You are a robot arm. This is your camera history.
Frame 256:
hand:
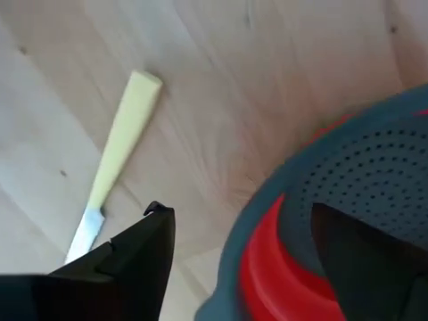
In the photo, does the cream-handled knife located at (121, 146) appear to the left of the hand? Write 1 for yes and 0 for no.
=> 1
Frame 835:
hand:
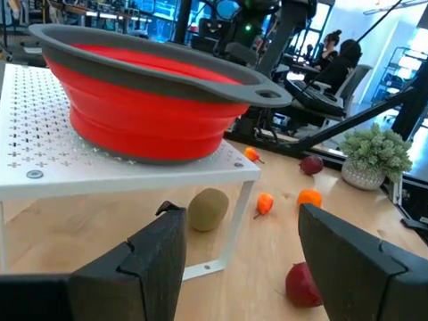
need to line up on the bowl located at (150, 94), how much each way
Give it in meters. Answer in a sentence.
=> Aiming the tool tip at the bowl located at (150, 94) without moving forward requires 0.050 metres to the left and 0.035 metres up.
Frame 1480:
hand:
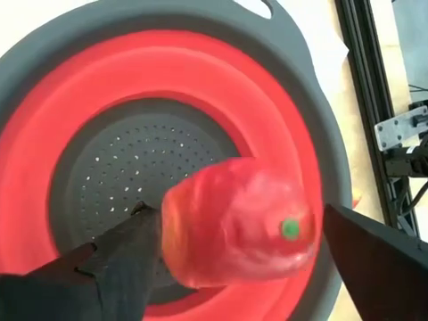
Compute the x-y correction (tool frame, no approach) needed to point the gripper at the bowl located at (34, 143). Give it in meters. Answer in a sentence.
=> Aligning the claw with the bowl located at (34, 143) in the end effector's frame takes 0.089 metres to the left and 0.021 metres up.
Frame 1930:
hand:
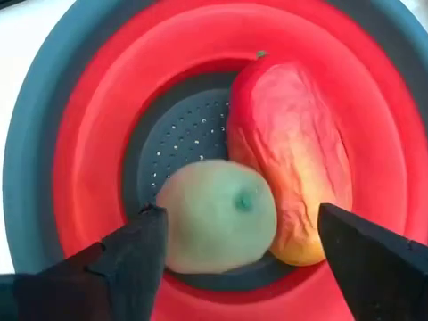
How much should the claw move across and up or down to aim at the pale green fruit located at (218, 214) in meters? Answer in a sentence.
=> To point right at the pale green fruit located at (218, 214), I need to shift 0.009 metres to the left and 0.006 metres down.
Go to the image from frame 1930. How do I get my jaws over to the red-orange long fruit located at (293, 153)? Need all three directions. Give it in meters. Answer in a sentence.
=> The arm brings its fingertips to the red-orange long fruit located at (293, 153) by translating the gripper 0.028 metres to the right, 0.013 metres up and 0.036 metres forward.
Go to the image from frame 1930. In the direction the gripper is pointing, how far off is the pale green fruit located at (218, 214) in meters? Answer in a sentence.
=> The axial distance from the jaws to the pale green fruit located at (218, 214) is 0.010 metres.
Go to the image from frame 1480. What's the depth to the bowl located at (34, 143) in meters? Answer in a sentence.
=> The z-distance from the camera to the bowl located at (34, 143) is 0.125 metres.
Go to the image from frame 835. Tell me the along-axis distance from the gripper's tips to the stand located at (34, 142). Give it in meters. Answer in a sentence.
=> Moving straight along its axis, the tool tip reaches the level of the stand located at (34, 142) after 0.120 metres.
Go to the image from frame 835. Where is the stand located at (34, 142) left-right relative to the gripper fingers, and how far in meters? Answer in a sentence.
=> The side offset from the fingertips to the stand located at (34, 142) works out to 0.153 metres to the left.
